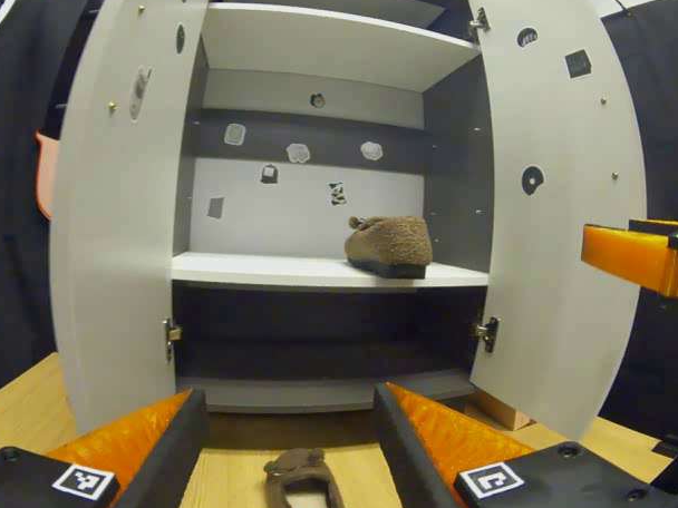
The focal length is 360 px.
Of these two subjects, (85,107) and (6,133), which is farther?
(6,133)

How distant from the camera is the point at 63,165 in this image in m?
0.157

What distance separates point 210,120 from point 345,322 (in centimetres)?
58.0

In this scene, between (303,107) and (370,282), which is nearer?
(370,282)

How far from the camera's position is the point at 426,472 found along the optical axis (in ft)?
0.285

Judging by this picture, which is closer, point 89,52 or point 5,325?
point 89,52

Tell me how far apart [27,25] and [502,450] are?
58.25 inches

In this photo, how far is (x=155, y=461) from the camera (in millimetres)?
84

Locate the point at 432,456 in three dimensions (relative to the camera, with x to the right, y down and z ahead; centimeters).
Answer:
(3.3, 7.5, 9.7)

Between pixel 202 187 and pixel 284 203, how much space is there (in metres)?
0.185

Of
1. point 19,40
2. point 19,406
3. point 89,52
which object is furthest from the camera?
point 19,40

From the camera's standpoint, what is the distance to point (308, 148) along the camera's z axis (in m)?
0.759

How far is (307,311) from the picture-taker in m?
0.733

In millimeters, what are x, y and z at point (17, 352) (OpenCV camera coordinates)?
(-993, 393, 749)

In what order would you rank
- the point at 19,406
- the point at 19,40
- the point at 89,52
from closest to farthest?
the point at 89,52 < the point at 19,406 < the point at 19,40

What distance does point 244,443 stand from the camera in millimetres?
488

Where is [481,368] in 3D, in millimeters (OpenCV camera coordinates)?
(231, 208, 516)

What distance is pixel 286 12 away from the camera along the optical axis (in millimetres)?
446

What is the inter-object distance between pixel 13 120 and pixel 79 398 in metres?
1.096

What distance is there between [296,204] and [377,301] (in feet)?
0.986

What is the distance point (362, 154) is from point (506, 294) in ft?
1.609

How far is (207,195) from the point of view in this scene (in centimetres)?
71.6

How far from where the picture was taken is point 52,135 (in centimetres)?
74.4
